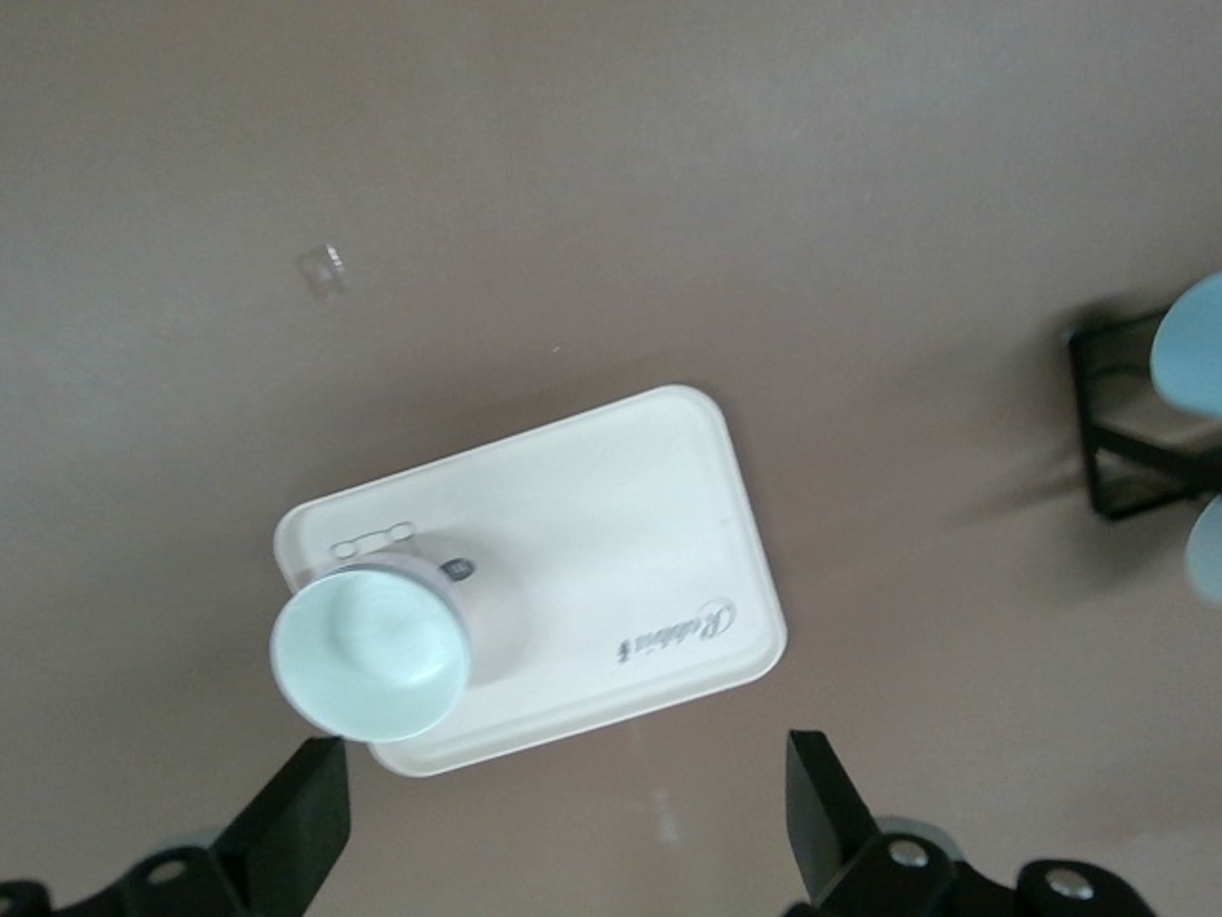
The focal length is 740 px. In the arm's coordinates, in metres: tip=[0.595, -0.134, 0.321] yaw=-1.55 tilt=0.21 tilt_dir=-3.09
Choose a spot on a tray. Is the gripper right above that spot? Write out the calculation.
Tray: pixel (629, 553)
Spot straight below the gripper: (595, 414)
Offset right in the image ≈ 0.019 m
Offset up in the image ≈ -0.095 m
Image right, in the arm's axes = (cos(yaw), sin(yaw)) = (cos(-1.55), sin(-1.55)) = (0.021, -1.000)
Image up, in the arm's axes = (-sin(yaw), cos(yaw)) = (1.000, 0.021)
Move = offset right × image right + offset up × image up = 0.019 × (0.021, -1.000) + (-0.095) × (1.000, 0.021) = (-0.095, -0.021) m
Goal = tip + move = (0.595, -0.134) + (-0.095, -0.021) = (0.500, -0.155) m
Distance to move = √((-0.095)² + (-0.021)²) = 0.097 m
Lined up (within 0.02 m)? 0.097 ≥ 0.02, so no
